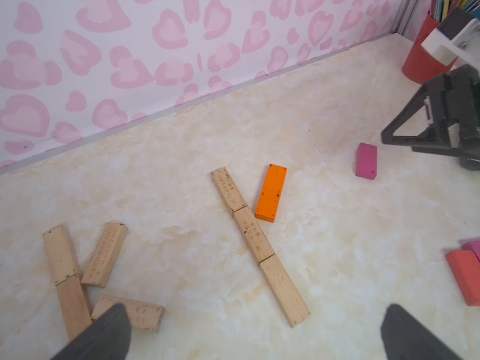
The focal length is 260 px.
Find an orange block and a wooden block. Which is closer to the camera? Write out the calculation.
Orange block: at (267, 206), depth ≈ 37.5 cm
Wooden block: at (96, 276), depth ≈ 31.4 cm
Comparison: 31.4 < 37.5
Closer to the camera: wooden block
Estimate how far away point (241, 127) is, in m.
0.488
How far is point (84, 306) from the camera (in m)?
0.296
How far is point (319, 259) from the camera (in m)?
0.344
